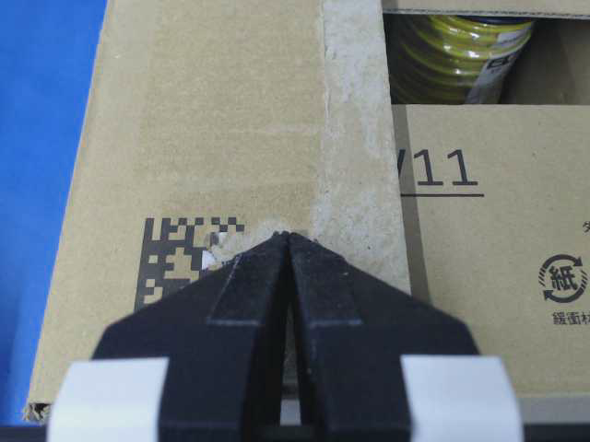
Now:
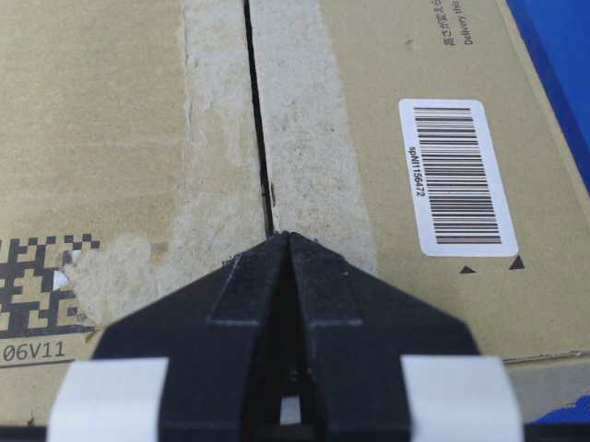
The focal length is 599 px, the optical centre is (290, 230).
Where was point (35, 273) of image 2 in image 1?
[185, 251]
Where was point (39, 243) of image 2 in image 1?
[188, 223]
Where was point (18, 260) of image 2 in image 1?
[170, 238]
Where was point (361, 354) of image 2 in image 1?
on the gripper
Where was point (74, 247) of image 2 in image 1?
[220, 229]
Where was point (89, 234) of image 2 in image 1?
[234, 217]
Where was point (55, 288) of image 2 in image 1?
[204, 267]
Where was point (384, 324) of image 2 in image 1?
on the gripper
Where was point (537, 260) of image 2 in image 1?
out of view
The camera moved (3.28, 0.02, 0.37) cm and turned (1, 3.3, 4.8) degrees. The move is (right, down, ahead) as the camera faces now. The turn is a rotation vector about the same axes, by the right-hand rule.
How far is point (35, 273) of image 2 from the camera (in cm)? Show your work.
Match in image 1: (185, 251)
Lens distortion: small
With the camera's turn undone = (185, 251) rotated by (-1, -3.3, -4.8) degrees = (152, 272)
Parallax in x = 152 - 35 = 117 px
Pixels from centre = 152 - 290 = -138 px
Depth = (focal length * move right - pixels from centre * move ahead) / parallax = (599 * 3.28 - (-138) * 0.37) / 117 = (1964.72 - (-51.06)) / 117 = 2015.78 / 117 = 17.2 cm
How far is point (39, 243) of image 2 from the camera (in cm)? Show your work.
Match in image 1: (188, 223)
Lens distortion: small
With the camera's turn undone = (188, 223) rotated by (-1, -3.3, -4.8) degrees = (152, 244)
Parallax in x = 152 - 39 = 113 px
Pixels from centre = 152 - 290 = -138 px
Depth = (focal length * move right - pixels from centre * move ahead) / parallax = (599 * 3.28 - (-138) * 0.37) / 113 = (1964.72 - (-51.06)) / 113 = 2015.78 / 113 = 17.8 cm
